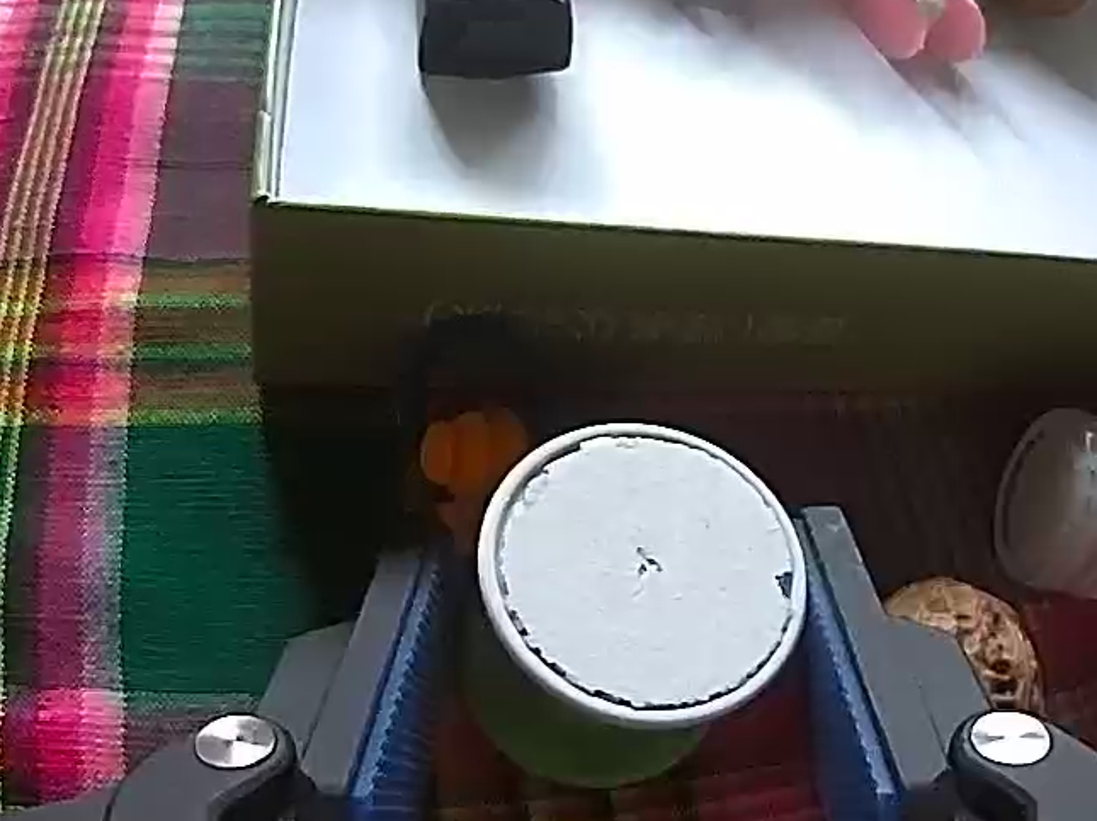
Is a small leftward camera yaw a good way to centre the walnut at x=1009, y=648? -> no
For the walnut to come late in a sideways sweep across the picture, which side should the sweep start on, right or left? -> left
